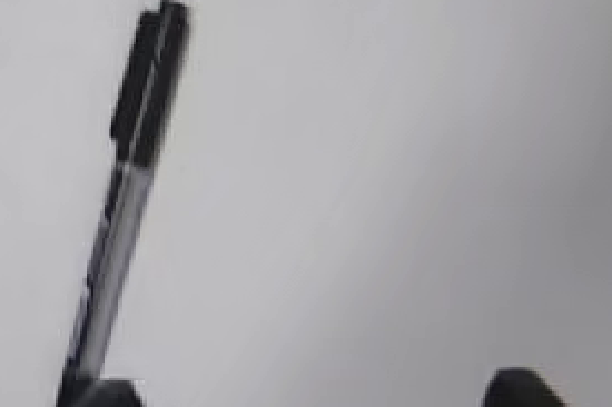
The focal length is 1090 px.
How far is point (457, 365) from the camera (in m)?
0.326
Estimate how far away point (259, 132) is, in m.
0.314
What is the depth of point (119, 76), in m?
0.311
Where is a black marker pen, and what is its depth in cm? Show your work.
Position in the image: (119, 210)
Edges: (73, 400), (169, 0)
Apparent size = √((169 - 73)² + (400 - 0)²) = 411 px
Physical size ≈ 11.7 cm
Depth = focal length × physical size / apparent size = 1090 × 11.7 / 411 = 31.0 cm
